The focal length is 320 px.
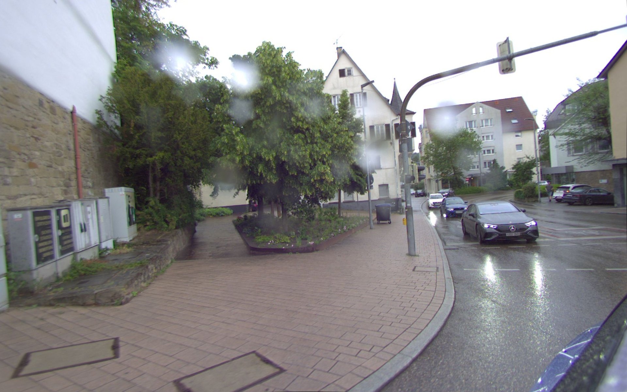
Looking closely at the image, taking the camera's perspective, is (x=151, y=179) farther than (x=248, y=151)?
Yes

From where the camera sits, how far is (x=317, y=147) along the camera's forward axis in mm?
11887

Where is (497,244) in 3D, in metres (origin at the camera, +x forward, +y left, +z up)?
(11.55, -6.71, -1.78)

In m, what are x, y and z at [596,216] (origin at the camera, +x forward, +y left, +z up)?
(17.71, -15.71, -1.25)

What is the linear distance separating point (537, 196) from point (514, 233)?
26.3 meters

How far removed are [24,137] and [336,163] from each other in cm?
927

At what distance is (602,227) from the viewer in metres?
13.4

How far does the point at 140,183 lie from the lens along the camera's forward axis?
15.9 m

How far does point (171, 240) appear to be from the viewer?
995 centimetres

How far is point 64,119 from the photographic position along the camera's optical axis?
8.58m

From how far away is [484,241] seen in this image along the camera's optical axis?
12250 millimetres

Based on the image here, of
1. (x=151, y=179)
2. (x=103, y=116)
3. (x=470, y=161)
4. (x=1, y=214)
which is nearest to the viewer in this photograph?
(x=1, y=214)

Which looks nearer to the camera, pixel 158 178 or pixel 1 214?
pixel 1 214

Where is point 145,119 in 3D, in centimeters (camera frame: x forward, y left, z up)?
(1130, 571, 243)

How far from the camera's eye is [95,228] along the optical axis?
7.75m

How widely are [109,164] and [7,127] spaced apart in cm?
647

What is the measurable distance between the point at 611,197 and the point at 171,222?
32749 mm

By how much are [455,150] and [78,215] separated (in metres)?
63.6

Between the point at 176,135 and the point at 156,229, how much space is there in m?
3.30

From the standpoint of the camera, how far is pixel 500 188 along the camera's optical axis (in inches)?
2377

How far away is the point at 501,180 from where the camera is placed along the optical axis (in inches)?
2386

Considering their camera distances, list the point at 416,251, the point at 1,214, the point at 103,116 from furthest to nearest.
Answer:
the point at 103,116
the point at 416,251
the point at 1,214

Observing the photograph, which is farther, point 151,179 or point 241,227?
point 241,227
